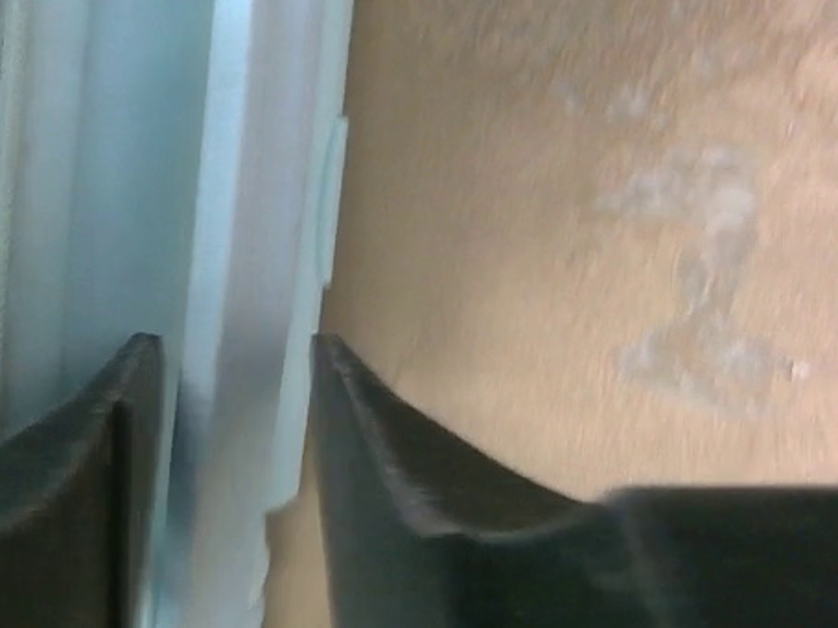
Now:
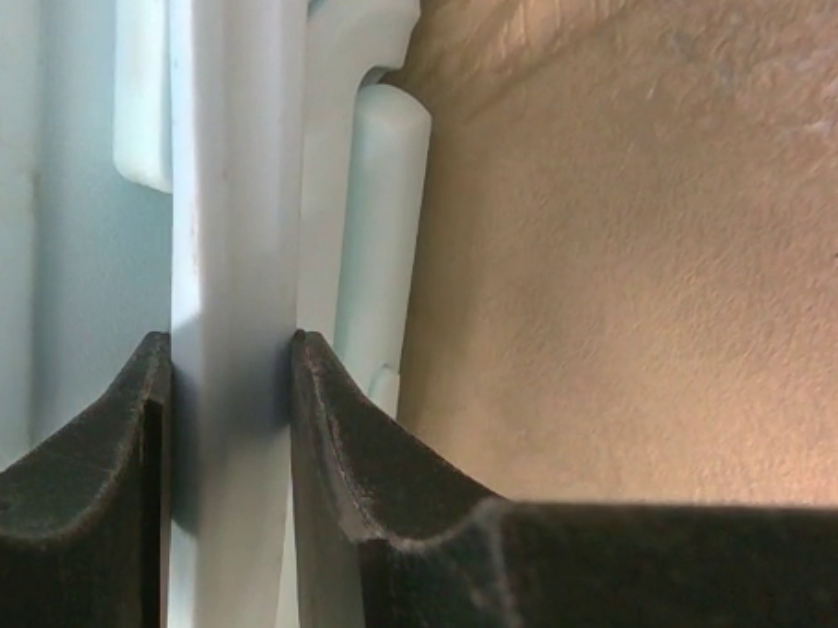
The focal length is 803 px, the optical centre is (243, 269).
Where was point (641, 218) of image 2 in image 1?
[399, 129]
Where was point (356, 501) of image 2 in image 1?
on the gripper
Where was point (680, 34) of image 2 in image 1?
out of view
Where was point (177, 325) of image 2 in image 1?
moved
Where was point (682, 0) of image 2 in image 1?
out of view
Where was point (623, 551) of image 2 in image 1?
on the gripper
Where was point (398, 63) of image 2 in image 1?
out of view
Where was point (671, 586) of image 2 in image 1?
on the gripper
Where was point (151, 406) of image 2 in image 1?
on the gripper
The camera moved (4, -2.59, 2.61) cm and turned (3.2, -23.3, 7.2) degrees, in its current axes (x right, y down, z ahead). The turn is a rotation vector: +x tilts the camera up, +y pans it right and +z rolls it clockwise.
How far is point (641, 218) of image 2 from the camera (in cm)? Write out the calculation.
In image 1: (399, 129)
Lens distortion: small
Corrected for the turn = (399, 129) rotated by (-3.2, 23.3, -7.2) degrees = (765, 110)
Disparity in x = 765 - 641 = 124 px
Pixels from centre = 765 - 243 = 522 px
Depth = (focal length × move right - pixels from centre × move ahead) / disparity = (803 × 4 - 522 × 2.61) / 124 = (3212 - 1362.42) / 124 = 1849.58 / 124 = 14.9 cm
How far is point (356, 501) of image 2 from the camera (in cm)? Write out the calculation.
In image 1: it moves with the camera, so can't triangulate
Estimated depth ≈ 7.5 cm
